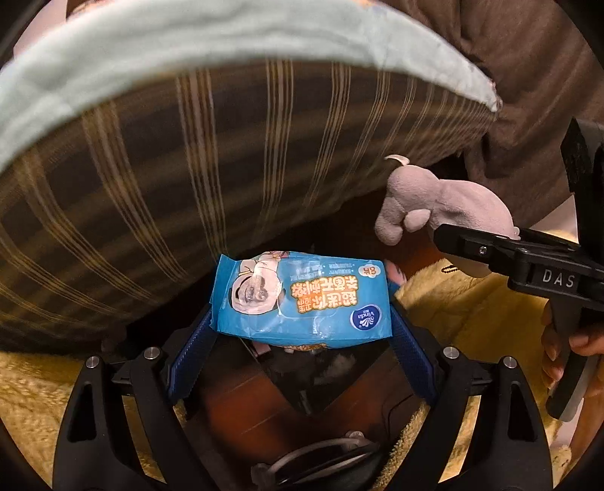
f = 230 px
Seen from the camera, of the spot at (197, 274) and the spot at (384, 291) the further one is the spot at (197, 274).
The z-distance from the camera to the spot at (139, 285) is 13.6 centimeters.
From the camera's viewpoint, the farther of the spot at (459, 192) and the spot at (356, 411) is the spot at (356, 411).
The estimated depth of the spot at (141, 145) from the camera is 7.0 centimeters.
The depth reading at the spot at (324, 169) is 15.9 centimeters.
